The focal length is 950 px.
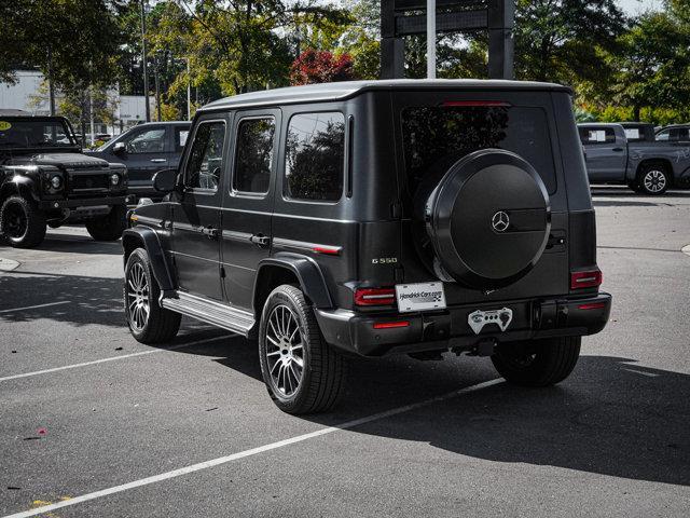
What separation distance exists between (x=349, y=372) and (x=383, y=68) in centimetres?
975

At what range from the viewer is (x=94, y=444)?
541cm

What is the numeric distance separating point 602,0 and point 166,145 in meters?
16.7

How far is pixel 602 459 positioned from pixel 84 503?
2.65 meters

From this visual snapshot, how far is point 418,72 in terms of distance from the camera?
28.9m

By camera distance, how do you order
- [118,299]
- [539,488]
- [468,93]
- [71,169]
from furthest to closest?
[71,169] → [118,299] → [468,93] → [539,488]

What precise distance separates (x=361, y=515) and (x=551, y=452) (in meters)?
1.36

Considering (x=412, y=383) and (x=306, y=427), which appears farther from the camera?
(x=412, y=383)

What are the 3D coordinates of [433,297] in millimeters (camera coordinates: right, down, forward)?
(511, 220, 5473)

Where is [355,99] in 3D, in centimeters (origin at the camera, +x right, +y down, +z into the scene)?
(6, -91, 546)

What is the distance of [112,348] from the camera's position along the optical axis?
812 centimetres

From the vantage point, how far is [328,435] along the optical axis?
5.55 m

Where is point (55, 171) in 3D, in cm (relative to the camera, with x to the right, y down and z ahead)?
(-468, -142, 1541)

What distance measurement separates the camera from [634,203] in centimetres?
2342

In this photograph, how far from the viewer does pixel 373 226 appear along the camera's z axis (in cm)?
536

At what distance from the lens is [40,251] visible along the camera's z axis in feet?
50.2

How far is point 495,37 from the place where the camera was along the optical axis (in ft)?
48.2

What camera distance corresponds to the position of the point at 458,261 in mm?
5316

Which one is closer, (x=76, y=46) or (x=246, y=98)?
(x=246, y=98)

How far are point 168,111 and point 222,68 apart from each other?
48214 mm

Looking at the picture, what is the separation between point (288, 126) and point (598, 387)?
2.75 metres

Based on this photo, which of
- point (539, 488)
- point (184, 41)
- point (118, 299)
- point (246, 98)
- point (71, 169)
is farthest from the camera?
point (184, 41)

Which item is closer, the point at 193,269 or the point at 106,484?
the point at 106,484
